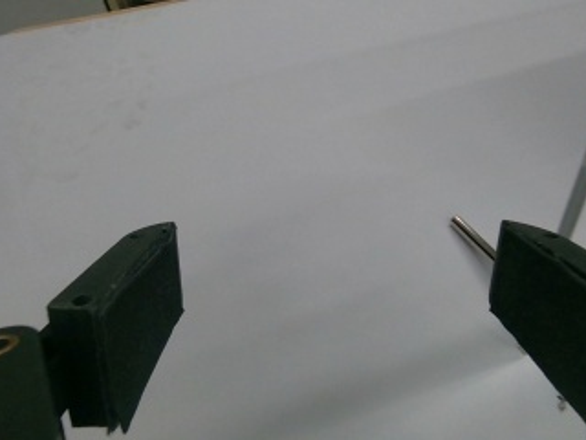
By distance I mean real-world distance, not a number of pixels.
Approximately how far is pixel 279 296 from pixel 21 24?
1325mm

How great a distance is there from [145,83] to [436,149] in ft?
0.710

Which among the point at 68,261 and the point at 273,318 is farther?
the point at 68,261

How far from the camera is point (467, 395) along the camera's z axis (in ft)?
0.503

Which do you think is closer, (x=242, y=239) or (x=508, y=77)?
(x=242, y=239)

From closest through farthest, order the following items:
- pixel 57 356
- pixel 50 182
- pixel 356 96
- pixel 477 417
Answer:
pixel 57 356
pixel 477 417
pixel 50 182
pixel 356 96

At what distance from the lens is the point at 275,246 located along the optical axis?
201 mm

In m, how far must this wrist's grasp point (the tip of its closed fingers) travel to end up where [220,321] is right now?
0.085

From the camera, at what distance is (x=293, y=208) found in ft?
0.709

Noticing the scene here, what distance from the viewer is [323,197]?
220 mm

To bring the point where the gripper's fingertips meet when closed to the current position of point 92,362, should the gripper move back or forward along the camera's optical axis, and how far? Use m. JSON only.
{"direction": "back", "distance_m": 0.049}

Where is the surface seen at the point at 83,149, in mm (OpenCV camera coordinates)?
(-136, -46, 257)

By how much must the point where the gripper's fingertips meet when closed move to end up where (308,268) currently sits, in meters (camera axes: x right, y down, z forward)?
(-0.002, 0.016, 0.079)

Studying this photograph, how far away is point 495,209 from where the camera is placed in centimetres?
20.9

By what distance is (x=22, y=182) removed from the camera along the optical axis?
0.240 m

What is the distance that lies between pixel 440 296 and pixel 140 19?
1.179ft

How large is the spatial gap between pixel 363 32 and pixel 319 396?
0.958 feet

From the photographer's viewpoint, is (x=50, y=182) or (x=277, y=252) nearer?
(x=277, y=252)

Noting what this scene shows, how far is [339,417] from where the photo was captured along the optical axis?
0.151m

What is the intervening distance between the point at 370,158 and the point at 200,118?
119mm

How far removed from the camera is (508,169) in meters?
0.226

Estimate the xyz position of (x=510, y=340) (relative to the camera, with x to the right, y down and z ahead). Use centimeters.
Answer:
(9.1, 5.0, 16.6)

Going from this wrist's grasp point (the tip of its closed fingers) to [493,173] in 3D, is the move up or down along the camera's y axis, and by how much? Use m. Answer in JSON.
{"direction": "up", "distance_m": 0.034}

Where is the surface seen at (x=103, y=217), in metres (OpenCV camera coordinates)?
(-0.105, -0.002, 0.220)

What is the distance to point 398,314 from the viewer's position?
0.576ft

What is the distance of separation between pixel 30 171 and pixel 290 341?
19.7cm

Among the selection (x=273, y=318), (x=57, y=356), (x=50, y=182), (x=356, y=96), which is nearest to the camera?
(x=57, y=356)
